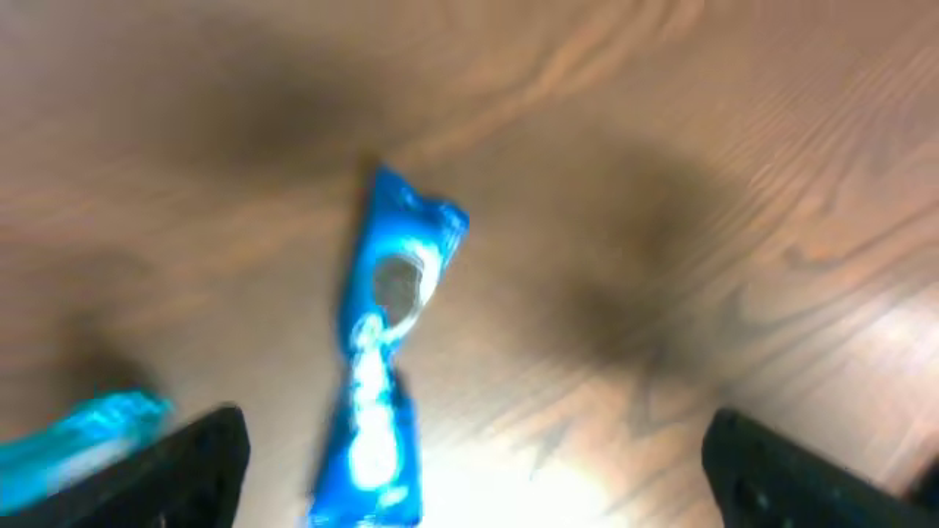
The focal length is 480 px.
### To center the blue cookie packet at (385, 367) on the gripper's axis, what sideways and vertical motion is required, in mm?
45 mm left / 85 mm down.

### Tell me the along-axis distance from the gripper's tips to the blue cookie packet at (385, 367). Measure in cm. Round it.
~13 cm.

